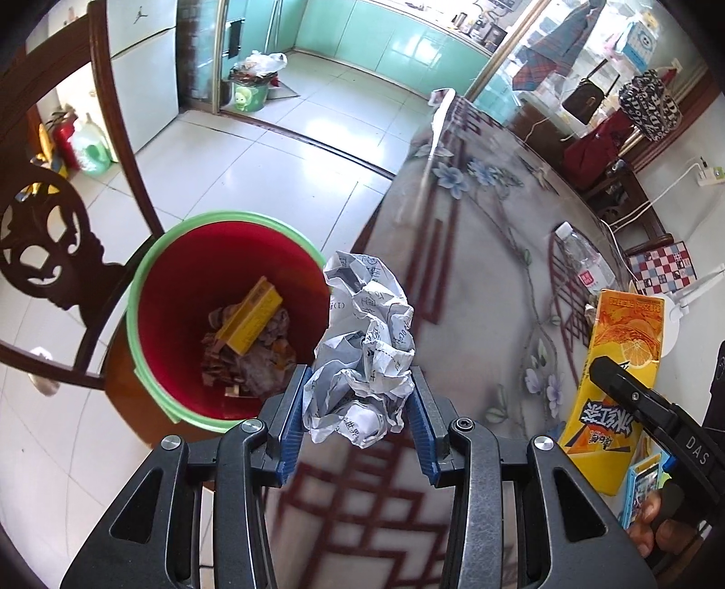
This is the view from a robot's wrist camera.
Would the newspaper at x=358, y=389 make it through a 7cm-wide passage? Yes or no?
Yes.
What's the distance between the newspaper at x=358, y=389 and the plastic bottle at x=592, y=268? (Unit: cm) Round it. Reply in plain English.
A string stretched from the newspaper at x=358, y=389 to the plastic bottle at x=592, y=268 would measure 48cm.
